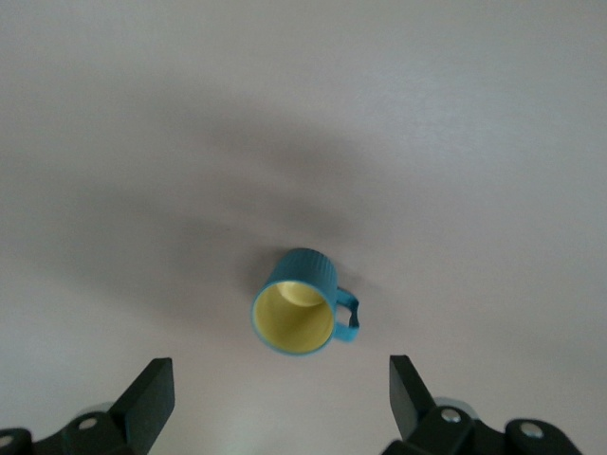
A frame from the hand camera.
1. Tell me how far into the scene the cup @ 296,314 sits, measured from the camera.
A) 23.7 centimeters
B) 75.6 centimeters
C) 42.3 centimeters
C
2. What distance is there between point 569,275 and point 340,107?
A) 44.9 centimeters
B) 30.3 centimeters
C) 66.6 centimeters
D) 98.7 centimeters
B
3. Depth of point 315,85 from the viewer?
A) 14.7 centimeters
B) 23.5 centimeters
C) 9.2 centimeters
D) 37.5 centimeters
D
